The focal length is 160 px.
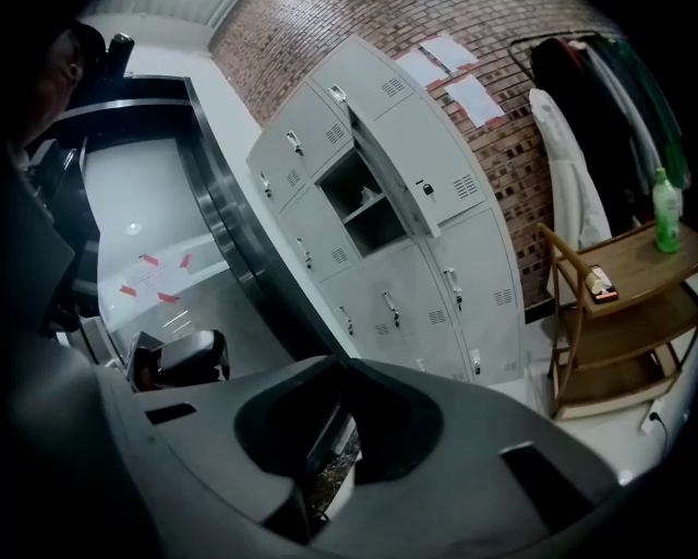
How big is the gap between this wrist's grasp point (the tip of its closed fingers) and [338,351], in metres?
0.906

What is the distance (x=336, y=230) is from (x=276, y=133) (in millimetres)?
625

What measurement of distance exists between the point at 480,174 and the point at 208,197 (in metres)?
1.405

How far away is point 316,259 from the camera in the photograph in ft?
2.861

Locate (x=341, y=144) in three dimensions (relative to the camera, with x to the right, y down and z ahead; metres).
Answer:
(-0.026, -0.545, 0.565)

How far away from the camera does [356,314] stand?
912 millimetres

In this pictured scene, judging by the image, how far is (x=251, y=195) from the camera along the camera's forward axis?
2.729 feet

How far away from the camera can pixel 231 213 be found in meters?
0.782

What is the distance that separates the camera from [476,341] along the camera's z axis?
64.5cm

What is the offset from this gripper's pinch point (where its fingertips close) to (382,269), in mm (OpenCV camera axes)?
(159, -93, 619)

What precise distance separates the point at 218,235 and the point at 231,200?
0.757ft

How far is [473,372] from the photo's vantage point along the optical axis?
2.335 ft

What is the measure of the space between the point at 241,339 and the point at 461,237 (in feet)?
3.737

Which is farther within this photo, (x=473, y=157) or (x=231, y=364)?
(x=231, y=364)

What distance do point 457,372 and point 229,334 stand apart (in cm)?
127.7

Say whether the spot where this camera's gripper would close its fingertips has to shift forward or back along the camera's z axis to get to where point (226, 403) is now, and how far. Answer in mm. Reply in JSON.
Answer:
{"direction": "back", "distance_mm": 62}

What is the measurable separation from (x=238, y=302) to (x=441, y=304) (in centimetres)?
103.6

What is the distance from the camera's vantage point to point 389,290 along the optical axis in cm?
75.3

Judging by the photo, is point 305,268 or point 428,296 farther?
point 305,268

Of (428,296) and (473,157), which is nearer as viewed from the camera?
(473,157)

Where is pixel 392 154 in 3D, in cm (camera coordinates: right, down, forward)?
(10.3, -29.1, 32.9)

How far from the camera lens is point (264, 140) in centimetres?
69.5

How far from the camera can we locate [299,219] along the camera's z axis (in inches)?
32.14

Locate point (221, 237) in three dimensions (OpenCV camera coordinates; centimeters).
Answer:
(-75.3, -24.2, 82.8)

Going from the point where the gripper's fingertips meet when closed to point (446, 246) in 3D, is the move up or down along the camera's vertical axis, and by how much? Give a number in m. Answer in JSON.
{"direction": "up", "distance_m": 0.173}
